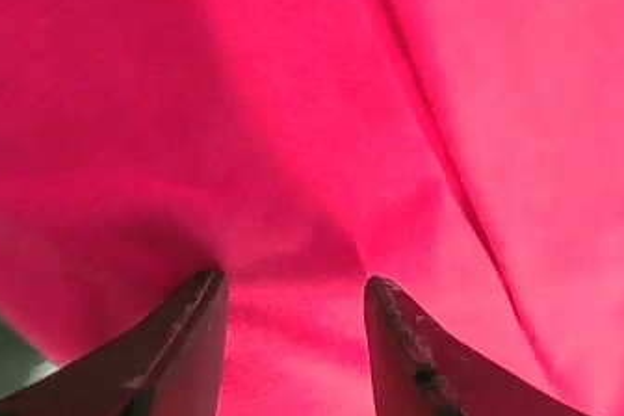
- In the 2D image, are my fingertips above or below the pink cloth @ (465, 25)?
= Below
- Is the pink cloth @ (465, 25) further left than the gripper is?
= No
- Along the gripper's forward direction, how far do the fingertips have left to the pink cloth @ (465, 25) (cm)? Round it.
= 5
